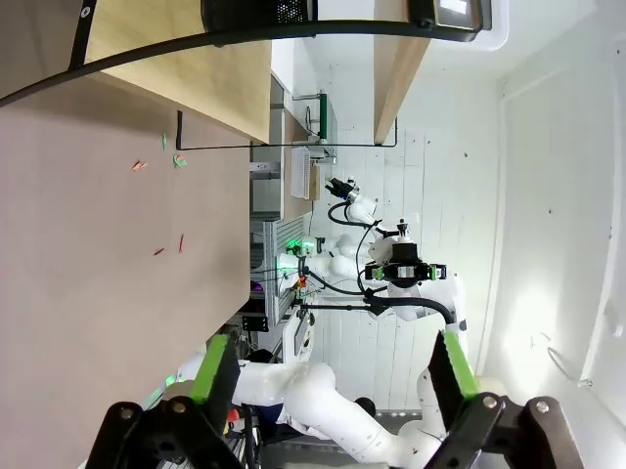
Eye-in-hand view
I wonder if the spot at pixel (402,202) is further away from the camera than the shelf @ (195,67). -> yep
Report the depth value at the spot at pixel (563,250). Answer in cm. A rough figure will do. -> roughly 217 centimetres
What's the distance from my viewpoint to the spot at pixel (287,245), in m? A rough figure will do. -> roughly 2.25 metres
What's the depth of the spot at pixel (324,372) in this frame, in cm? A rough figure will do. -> roughly 81 centimetres
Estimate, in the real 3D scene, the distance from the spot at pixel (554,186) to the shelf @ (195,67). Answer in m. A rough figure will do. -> roughly 2.83 metres
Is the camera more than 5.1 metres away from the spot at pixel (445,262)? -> nope
